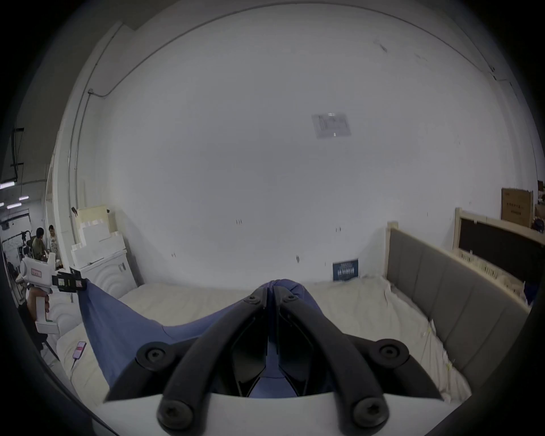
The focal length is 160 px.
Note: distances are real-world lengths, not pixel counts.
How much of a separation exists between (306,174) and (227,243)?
66.9 cm

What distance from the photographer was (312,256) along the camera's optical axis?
3.210 ft

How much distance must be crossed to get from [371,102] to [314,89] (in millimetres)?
391

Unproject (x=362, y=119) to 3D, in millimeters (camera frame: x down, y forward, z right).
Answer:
(-632, 797, 570)

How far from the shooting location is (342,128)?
32.68 inches

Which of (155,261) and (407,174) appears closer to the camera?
(407,174)

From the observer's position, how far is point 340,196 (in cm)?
90.1

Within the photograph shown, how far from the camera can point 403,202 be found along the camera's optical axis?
0.84 m

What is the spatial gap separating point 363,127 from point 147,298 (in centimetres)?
192.8

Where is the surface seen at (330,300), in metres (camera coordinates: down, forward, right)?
(0.437, 0.751, 0.306)

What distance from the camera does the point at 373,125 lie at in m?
0.79

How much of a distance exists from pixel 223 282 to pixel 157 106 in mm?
1604

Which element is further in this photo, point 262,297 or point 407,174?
point 407,174

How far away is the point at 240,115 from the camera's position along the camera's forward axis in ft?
2.94

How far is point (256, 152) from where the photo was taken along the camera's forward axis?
92.5 cm

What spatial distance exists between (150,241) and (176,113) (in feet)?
3.63

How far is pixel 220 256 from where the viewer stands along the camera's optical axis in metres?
1.06

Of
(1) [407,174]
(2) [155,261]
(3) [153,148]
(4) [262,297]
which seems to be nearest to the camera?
(4) [262,297]

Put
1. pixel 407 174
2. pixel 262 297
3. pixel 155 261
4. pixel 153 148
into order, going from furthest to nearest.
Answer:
1. pixel 155 261
2. pixel 153 148
3. pixel 407 174
4. pixel 262 297

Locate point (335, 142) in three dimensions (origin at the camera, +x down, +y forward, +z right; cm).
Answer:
(-45.6, 85.3, 37.5)

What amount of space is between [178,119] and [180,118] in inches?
1.02

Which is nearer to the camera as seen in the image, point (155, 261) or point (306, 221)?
point (306, 221)

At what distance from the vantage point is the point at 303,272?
1001mm
